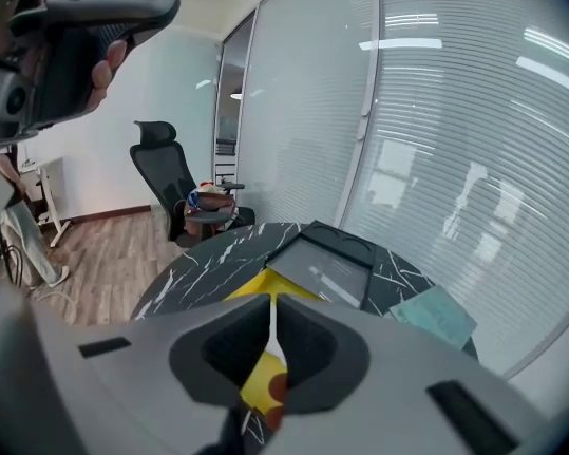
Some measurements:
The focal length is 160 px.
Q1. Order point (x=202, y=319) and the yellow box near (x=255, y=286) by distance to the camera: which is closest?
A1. point (x=202, y=319)

